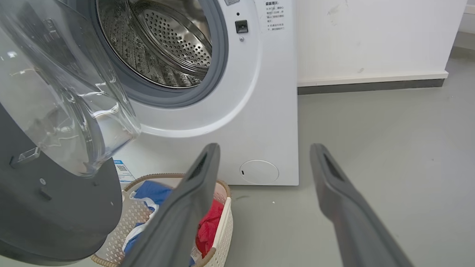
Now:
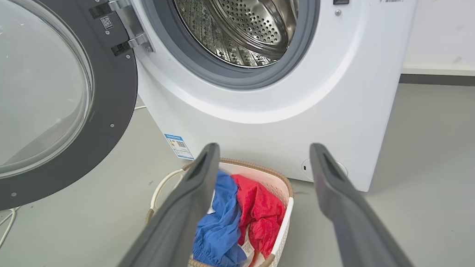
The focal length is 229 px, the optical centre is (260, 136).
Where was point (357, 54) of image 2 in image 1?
[261, 70]
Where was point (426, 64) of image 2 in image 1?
[339, 76]
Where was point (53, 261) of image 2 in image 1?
out of view
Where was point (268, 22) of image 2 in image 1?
[199, 48]
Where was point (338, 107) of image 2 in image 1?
[257, 114]
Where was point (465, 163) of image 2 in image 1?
[374, 152]
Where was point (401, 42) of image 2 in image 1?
[290, 60]
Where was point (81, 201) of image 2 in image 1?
hidden
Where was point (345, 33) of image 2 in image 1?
[250, 55]
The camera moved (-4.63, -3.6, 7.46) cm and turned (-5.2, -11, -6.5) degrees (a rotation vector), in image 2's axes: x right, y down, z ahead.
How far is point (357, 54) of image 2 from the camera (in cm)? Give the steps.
In image 1: (261, 70)
Lens distortion: small
Without the rotation = (261, 70) rotated by (5.2, 11, 6.5) degrees = (315, 48)
Disparity in x = 315 - 357 = -42 px
Pixels from centre = 315 - 260 = 55 px
Depth = (focal length × move right - pixels from centre × move ahead) / disparity = (229 × (-4.63) - 55 × 7.46) / (-42) = (-1060.27 - 410.3) / (-42) = -1470.57 / (-42) = 35.0 cm
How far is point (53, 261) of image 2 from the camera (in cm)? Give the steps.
In image 1: out of view, so can't triangulate
Depth ≈ 62.1 cm
